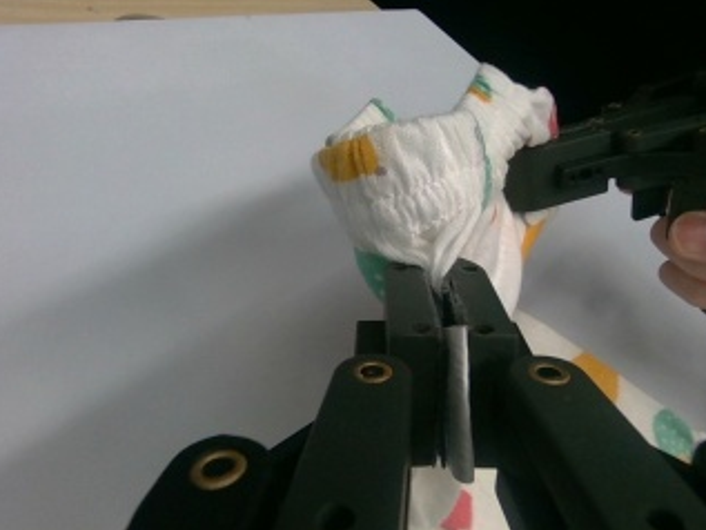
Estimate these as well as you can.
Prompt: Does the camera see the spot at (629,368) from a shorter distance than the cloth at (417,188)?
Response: no

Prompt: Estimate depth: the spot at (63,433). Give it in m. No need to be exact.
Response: ~0.14 metres

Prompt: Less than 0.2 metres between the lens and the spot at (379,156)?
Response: yes

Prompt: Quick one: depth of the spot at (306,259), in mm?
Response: ~212 millimetres

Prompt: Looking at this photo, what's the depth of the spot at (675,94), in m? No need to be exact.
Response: ~0.19 metres

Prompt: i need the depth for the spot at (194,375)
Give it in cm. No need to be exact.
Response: ~16 centimetres

